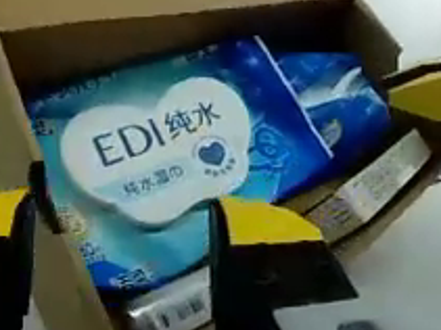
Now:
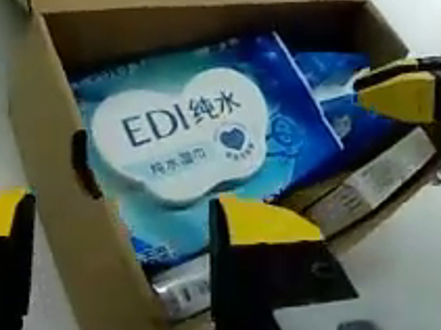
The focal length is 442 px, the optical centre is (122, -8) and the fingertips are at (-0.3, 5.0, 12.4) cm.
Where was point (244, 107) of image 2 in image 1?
[224, 118]
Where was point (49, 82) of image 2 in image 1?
[6, 106]
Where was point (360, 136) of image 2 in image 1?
[350, 144]
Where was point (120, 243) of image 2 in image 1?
[83, 278]
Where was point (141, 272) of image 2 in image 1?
[105, 307]
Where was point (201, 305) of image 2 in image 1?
out of view
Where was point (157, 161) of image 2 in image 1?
[131, 181]
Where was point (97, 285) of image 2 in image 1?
[68, 314]
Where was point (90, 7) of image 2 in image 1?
[53, 22]
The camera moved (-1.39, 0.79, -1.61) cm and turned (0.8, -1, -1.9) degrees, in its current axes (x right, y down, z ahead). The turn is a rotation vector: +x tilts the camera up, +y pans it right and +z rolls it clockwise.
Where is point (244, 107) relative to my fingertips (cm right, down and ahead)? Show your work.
Match in image 1: (224, 118)
Lens distortion: small
Without the rotation = (224, 118) rotated by (-0.8, 1, 1.9) degrees = (228, 129)
Parallax in y = 129 - 107 = 22 px
Pixels from centre = 129 - (-8) = 137 px
Depth = (focal length * move down - pixels from centre * move ahead) / parallax = (442 * 0.79 - 137 * (-1.61)) / 22 = (349.18 - (-220.57)) / 22 = 569.75 / 22 = 25.9 cm
Right of the camera: about 7.6 cm
Down from the camera: about 7.1 cm
Offset = (right, down, depth) - fingertips = (7.6, 7.1, 25.9) - (-0.3, 5.0, 12.4) = (7.9, 2.1, 13.5) cm
Between the fingers? no
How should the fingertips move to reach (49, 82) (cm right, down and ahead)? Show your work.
Match in image 1: (6, 106)
Lens distortion: too large to triangulate
Depth by eye: about 19.0 cm
Right of the camera = (x - centre x) * depth / focal length = (49 - 122) * 19.0 / 442 = -3.1 cm
Down from the camera = (y - centre y) * depth / focal length = (82 - (-8)) * 19.0 / 442 = 3.9 cm
Offset = (right, down, depth) - fingertips = (-3.1, 3.9, 19.0) - (-0.3, 5.0, 12.4) = (-2.8, -1.1, 6.6) cm
Between the fingers? no
